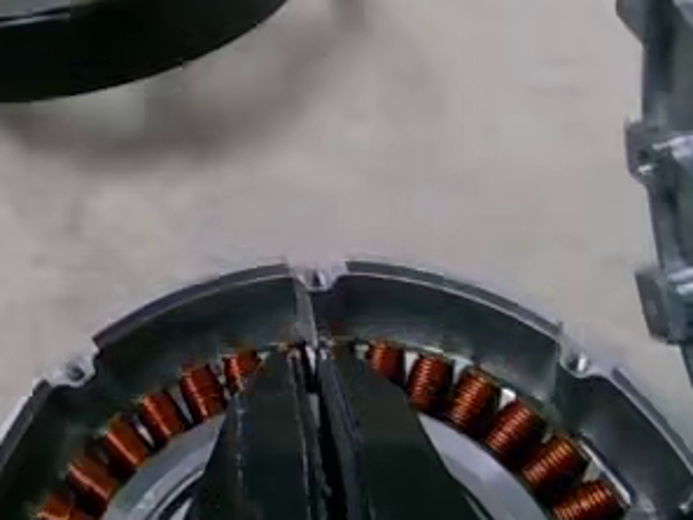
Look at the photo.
What's the distance from my viewpoint to pixel (612, 497)? I need it in centimetres. Just the number. Answer: 10.1
Is pixel (388, 103) more than 34 centimetres from where the picture was taken? True or false? Answer: false
Distance from camera to pixel (474, 213): does it exceed 30 centimetres? True or false? Answer: false
